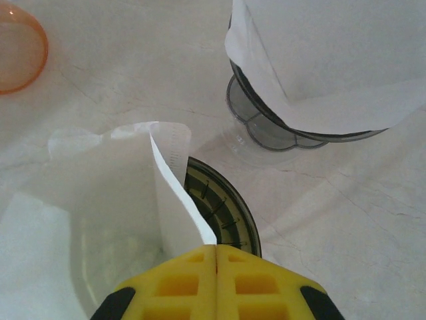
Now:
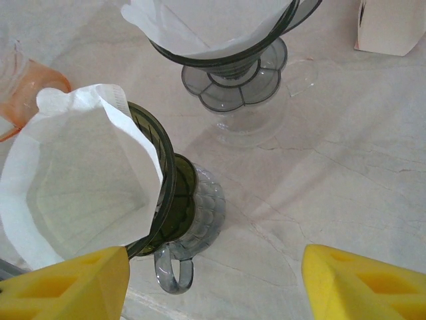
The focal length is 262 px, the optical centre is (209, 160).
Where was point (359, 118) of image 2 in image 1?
[373, 155]
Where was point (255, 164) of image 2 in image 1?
[266, 184]
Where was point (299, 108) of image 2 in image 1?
hidden
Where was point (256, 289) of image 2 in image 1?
hidden
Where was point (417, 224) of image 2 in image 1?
[400, 264]
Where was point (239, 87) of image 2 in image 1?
hidden
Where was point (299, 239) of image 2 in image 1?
[297, 265]
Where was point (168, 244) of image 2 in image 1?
hidden
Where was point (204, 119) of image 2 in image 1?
[217, 122]
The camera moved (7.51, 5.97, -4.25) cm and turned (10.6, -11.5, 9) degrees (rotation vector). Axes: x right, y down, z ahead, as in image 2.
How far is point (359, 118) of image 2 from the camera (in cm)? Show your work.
Same point in image 1: (373, 155)
Lens distortion: small
With the camera's turn undone = (373, 155) rotated by (-10.6, 11.5, -9) degrees = (460, 172)
Shift in x = 460 - 359 = 101 px
Pixels from centre = 460 - 209 = 251 px
Depth = (focal length * move right - pixels from centre * move ahead) / shift = (262 * 7.51 - 251 * (-4.25)) / 101 = (1967.62 - (-1066.75)) / 101 = 3034.37 / 101 = 30.0 cm
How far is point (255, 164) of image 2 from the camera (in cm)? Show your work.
Same point in image 1: (266, 184)
Lens distortion: small
With the camera's turn undone = (266, 184) rotated by (-10.6, 11.5, -9) degrees = (335, 223)
Shift in x = 335 - 255 = 80 px
Pixels from centre = 335 - 209 = 126 px
Depth = (focal length * move right - pixels from centre * move ahead) / shift = (262 * 7.51 - 126 * (-4.25)) / 80 = (1967.62 - (-535.5)) / 80 = 2503.12 / 80 = 31.3 cm
